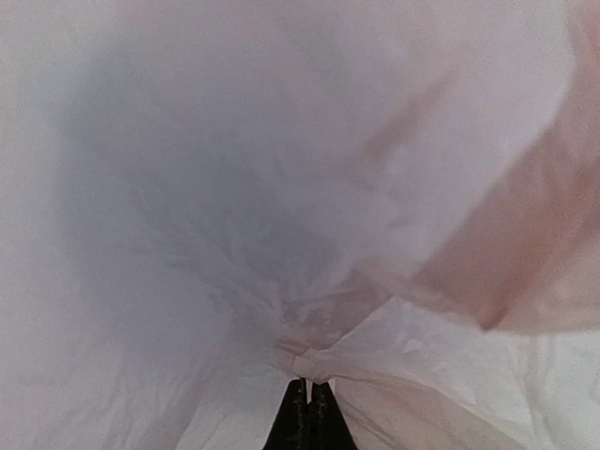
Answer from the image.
> For the point at column 319, row 409 and the point at column 68, row 325, which is farther from the camera?
The point at column 68, row 325.
> Estimate the camera's range to the point at column 60, row 167.
Roughly 75 mm.
> The point at column 319, row 409 to the point at column 52, row 306, how far?
Roughly 114 mm.
> How far is it from the point at column 122, row 327 over to the point at column 68, row 325?
Roughly 31 mm.
> Give me the depth of the point at column 132, row 374.
Roughly 117 mm.
> The point at column 60, row 361 is less than 48 mm from camera, true? Answer yes or no.
No.
> Camera-to-point at column 52, row 306 range?
Roughly 101 mm.
